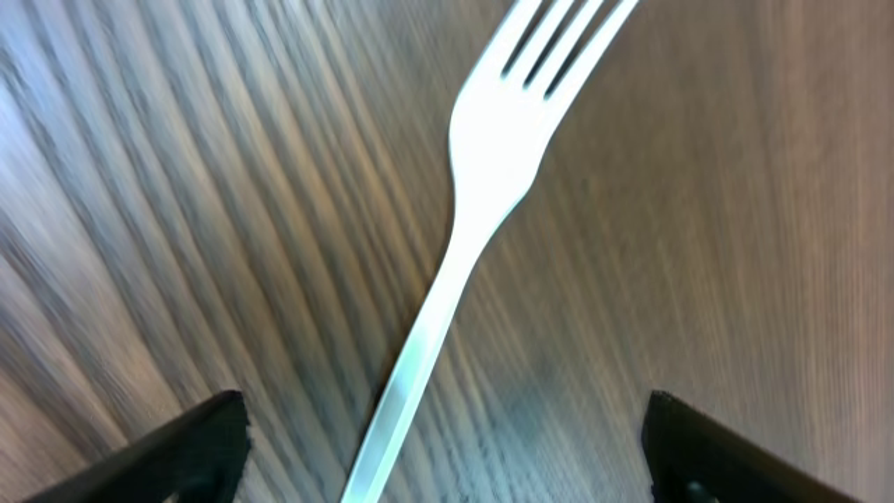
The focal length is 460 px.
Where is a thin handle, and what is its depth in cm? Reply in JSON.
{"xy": [401, 397], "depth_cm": 12.6}
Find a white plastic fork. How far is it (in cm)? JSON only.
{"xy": [507, 116], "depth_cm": 11.6}
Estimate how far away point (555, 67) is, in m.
0.116
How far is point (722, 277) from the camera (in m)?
0.153
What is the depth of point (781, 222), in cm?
15.5
